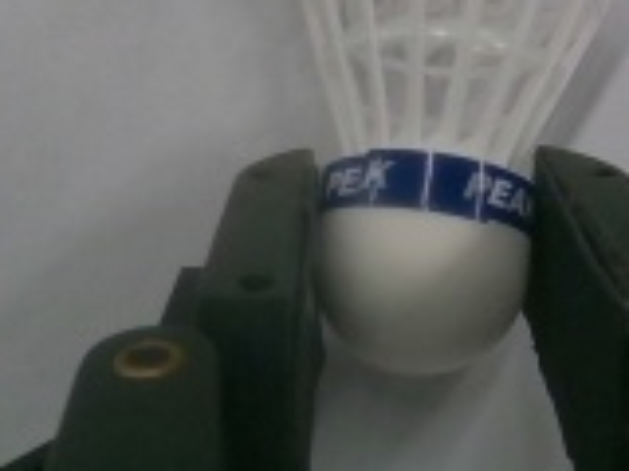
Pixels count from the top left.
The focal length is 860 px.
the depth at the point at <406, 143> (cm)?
Roughly 8.5cm.
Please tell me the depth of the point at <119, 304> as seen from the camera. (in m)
Roughly 0.113m.
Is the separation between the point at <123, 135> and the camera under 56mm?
Nope.
